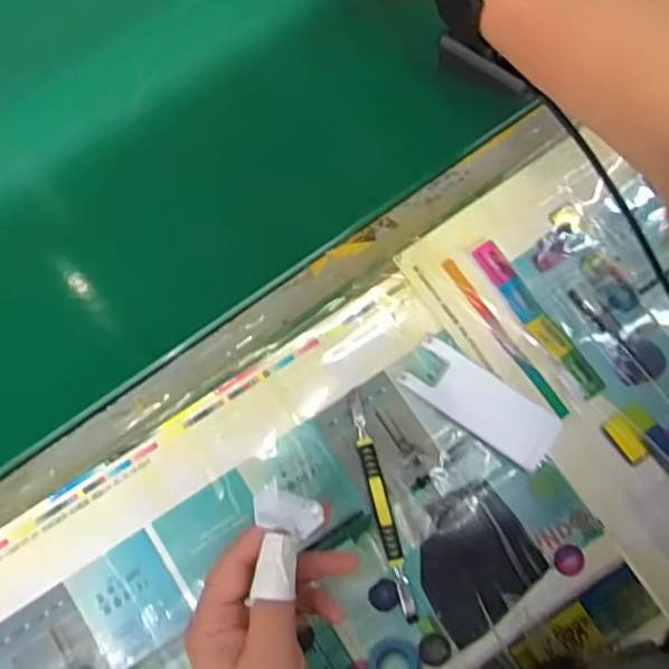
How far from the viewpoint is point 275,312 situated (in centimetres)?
44.2

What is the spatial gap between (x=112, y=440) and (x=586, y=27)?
1.197 ft

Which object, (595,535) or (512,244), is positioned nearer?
(595,535)

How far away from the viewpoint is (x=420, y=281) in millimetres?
441

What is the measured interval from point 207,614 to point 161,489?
119mm

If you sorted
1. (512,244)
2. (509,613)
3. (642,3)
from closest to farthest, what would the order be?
(642,3), (509,613), (512,244)

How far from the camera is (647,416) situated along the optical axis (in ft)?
1.39

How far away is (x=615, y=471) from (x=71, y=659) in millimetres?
361

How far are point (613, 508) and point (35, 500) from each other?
0.37 m

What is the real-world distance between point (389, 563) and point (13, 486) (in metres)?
0.25

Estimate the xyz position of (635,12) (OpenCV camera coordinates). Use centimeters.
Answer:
(14.1, -15.1, 30.1)

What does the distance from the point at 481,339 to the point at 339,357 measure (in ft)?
0.32

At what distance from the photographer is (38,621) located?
0.40 metres

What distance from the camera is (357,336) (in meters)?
0.43

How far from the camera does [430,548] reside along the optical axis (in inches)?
15.96

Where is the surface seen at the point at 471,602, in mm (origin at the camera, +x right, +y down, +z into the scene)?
(85, 167, 400)

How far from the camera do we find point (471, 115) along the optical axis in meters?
0.51

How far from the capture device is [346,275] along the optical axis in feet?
1.45

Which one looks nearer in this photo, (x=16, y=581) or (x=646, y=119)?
(x=646, y=119)

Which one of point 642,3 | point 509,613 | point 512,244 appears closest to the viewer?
point 642,3

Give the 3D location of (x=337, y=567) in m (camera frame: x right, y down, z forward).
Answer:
(0.001, 0.125, 0.344)

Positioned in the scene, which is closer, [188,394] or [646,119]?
[646,119]

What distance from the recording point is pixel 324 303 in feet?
1.43
